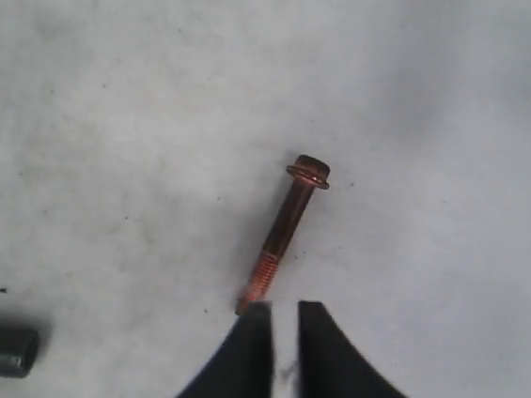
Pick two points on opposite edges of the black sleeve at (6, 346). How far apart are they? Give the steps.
Real size ~ 1.8 cm
Endpoints: (4, 375), (9, 328)
Size in pixels = sqrt((9 - 4)**2 + (375 - 328)**2) = 47 px
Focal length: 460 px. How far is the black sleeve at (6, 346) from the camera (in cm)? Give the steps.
Depth = focal length * real size / size in pixels = 460 * 1.8 / 47 = 17.6 cm
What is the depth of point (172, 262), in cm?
19.3
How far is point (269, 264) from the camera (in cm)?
19.4
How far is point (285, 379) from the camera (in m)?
0.199
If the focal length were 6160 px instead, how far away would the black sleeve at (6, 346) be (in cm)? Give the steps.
Depth = focal length * real size / size in pixels = 6160 * 1.8 / 47 = 235.9 cm
